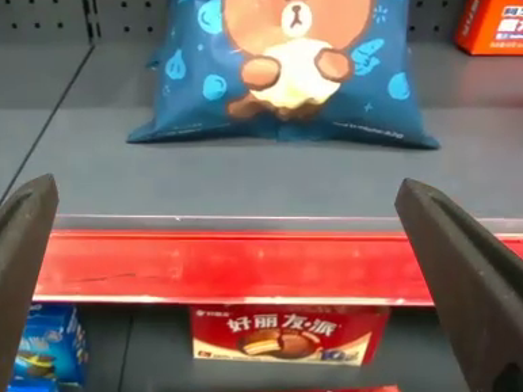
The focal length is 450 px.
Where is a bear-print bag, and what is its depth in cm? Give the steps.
Pixel: (283, 53)
Edges: (159, 49), (407, 54)
Size in pixels = √((407 − 159)² + (54 − 49)²) = 248 px
Real size ≈ 16.1 cm
Depth = focal length × real size / size in pixels = 450 × 16.1 / 248 = 29.2 cm
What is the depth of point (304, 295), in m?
0.255
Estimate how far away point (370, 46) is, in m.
0.277
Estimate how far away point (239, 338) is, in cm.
64.0
